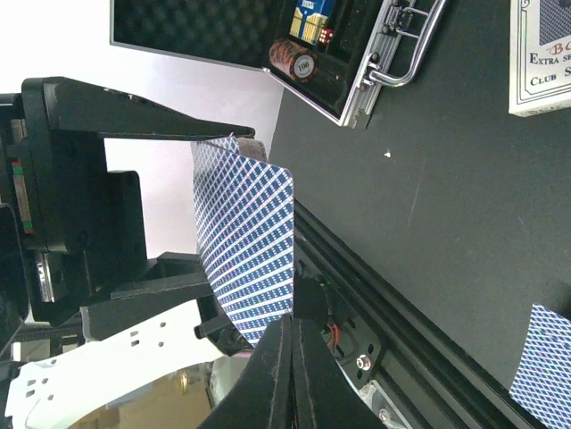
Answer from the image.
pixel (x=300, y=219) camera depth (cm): 48.0
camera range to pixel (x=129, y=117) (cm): 13.8
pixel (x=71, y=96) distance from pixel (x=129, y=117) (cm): 2.2
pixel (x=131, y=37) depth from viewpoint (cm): 39.7
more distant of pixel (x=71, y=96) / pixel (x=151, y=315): pixel (x=151, y=315)
